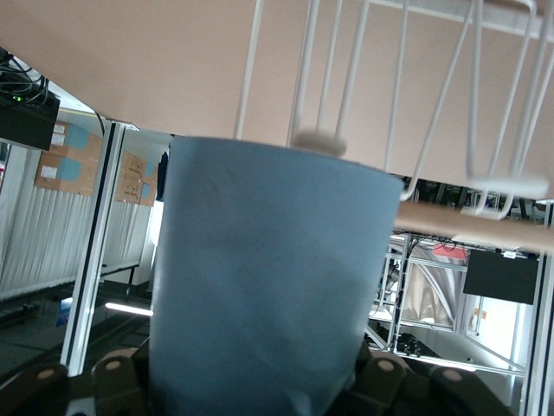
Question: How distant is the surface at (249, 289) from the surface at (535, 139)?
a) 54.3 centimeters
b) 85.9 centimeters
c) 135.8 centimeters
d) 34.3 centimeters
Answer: a)

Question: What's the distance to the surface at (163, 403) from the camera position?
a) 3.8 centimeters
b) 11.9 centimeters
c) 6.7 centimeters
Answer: b)

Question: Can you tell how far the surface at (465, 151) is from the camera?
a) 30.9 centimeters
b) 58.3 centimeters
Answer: b)

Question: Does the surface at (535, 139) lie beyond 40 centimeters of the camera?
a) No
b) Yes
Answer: b)

